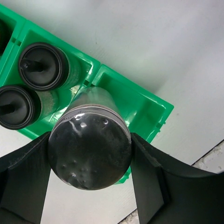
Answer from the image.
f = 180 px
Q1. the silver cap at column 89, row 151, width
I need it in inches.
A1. 2.2 in, roughly.

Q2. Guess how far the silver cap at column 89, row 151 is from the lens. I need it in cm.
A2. Roughly 12.0 cm from the viewpoint.

